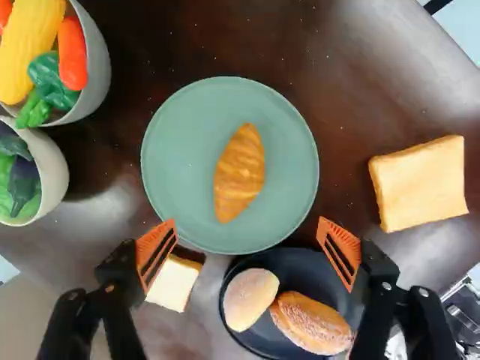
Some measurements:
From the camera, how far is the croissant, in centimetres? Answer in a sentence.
Seen from the camera, the croissant lies at a depth of 23.1 centimeters.
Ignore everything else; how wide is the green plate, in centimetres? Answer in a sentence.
The real-world width of the green plate is close to 25.7 centimeters.
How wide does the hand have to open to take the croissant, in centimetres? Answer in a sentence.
The span of the croissant from edge to edge is 6.6 centimeters.
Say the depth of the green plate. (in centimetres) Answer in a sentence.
The camera depth at the green plate is 26.0 centimeters.
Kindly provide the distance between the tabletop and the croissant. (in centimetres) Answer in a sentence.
Taking depth into account, the tabletop and the croissant are 19.8 centimeters apart.
